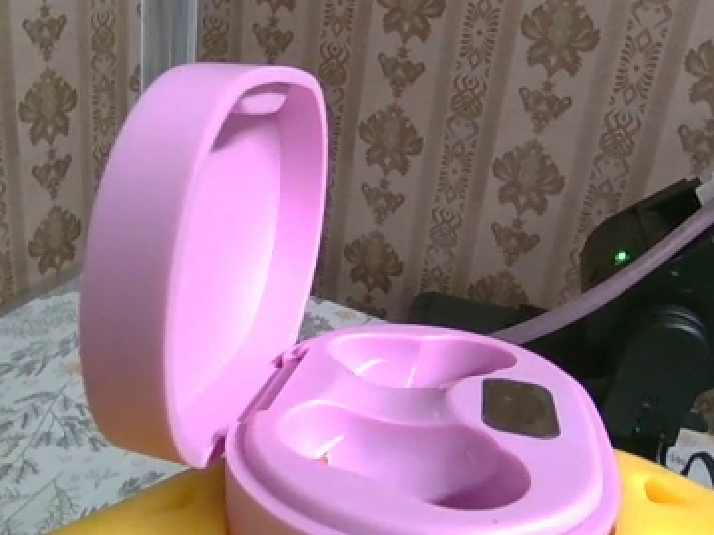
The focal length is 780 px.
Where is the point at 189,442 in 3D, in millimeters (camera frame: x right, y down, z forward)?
(-15, 16, 73)

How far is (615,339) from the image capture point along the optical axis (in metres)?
0.295

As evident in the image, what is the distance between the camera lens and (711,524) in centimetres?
7.4

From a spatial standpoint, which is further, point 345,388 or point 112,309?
point 345,388

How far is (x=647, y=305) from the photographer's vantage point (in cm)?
28.7

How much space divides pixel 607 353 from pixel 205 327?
0.779ft

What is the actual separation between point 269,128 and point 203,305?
0.080 feet

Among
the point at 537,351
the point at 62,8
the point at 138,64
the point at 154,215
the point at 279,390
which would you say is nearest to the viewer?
the point at 154,215

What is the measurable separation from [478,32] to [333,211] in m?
0.247

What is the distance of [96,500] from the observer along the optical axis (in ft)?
1.735

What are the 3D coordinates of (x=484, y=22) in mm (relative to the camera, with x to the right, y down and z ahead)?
(113, -218, 672)

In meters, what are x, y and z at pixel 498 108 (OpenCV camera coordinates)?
(0.129, -0.146, 0.696)

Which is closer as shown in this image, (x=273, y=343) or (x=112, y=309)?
(x=112, y=309)

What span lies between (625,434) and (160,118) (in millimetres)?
278

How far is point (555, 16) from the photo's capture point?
2.109ft

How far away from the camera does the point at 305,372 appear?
0.092 metres

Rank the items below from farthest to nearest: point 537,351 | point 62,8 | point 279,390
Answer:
point 62,8
point 537,351
point 279,390

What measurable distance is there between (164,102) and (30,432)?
0.570m

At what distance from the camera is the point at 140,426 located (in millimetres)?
68

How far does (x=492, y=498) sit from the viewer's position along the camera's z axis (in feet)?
0.249

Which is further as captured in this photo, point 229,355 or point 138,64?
point 138,64

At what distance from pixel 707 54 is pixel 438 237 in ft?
0.992

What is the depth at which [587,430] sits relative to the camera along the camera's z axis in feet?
0.269
